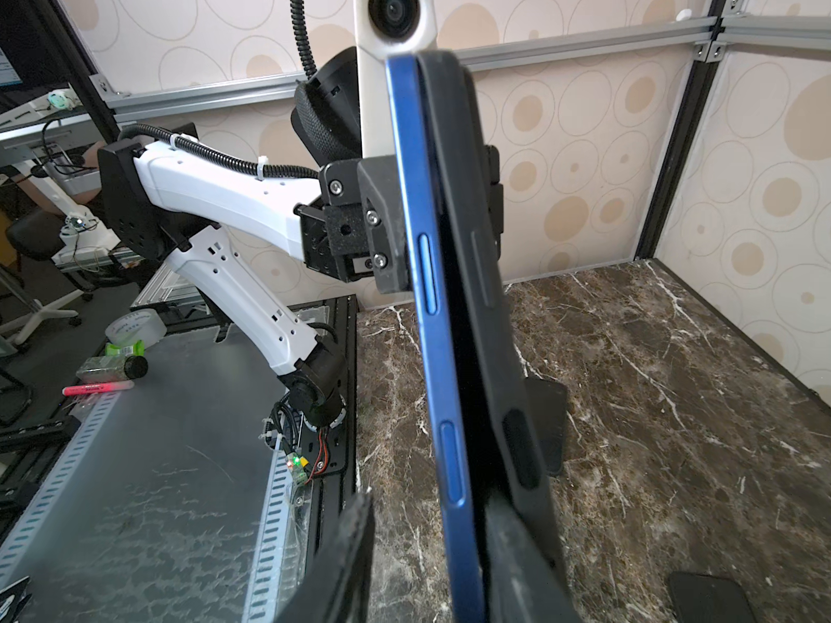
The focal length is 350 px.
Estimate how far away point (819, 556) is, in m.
0.396
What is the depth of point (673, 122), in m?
0.711
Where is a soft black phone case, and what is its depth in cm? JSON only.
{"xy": [532, 500], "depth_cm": 7.6}
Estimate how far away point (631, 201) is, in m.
0.808
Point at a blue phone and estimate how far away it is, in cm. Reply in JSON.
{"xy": [414, 164], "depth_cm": 8.1}
